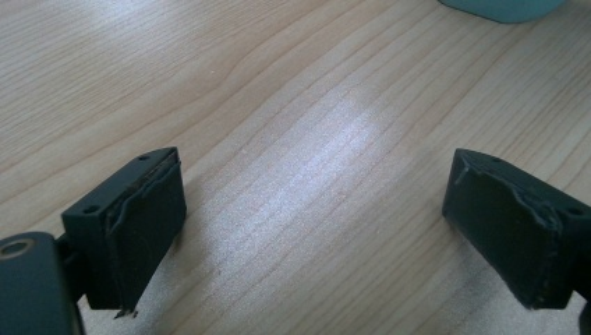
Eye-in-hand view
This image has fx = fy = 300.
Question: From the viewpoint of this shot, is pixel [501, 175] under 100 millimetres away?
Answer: Yes

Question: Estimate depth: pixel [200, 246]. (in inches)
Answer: 3.7

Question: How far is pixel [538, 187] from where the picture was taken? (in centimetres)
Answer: 6.7

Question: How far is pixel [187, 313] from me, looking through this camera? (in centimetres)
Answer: 8.7

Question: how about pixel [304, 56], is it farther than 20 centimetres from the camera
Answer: No

